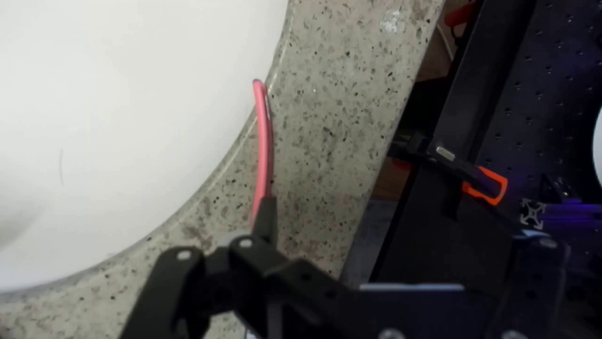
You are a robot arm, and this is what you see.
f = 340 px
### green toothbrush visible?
No.

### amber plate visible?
No.

### Give a pixel on the toothbrush, and its distance along the optical axis in centimetres.
264,141, 22.5 cm

### Calculate the distance from the point at 576,202 to the point at 291,62.
Just about 30.7 cm.

### need distance the point at 334,195 to the point at 318,314
Around 17.0 cm, point to point.

